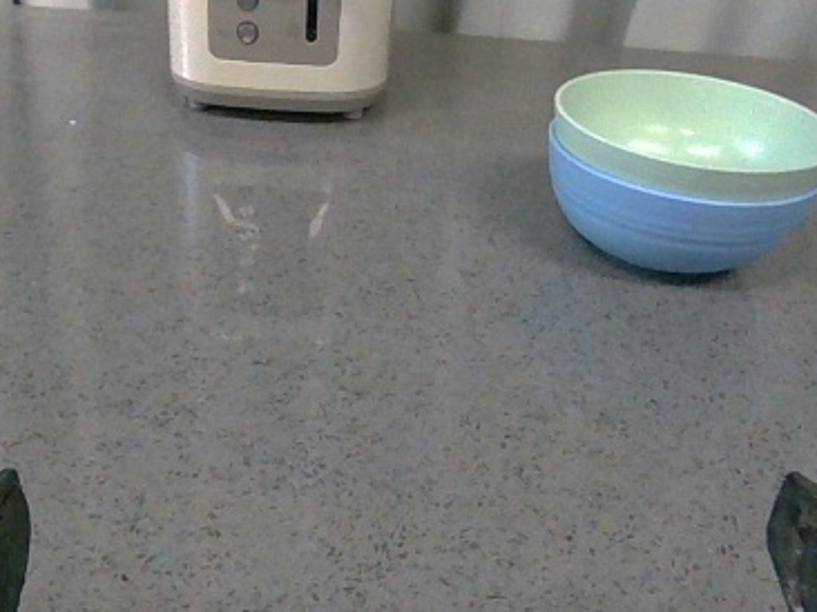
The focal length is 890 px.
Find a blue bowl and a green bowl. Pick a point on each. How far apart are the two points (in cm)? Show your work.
Blue bowl: at (648, 226), depth ≈ 41.4 cm
Green bowl: at (688, 135), depth ≈ 50.1 cm
Offset across the image ≈ 8.3 cm
Depth offset = 50.1 − 41.4 = 8.7 cm
Straight-line distance = √(offset across the image² + depth offset²) = √(8.3² + 8.7²) = 12.0 cm
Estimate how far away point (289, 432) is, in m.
0.337
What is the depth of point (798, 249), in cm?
47.7
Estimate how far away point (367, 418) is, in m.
0.345
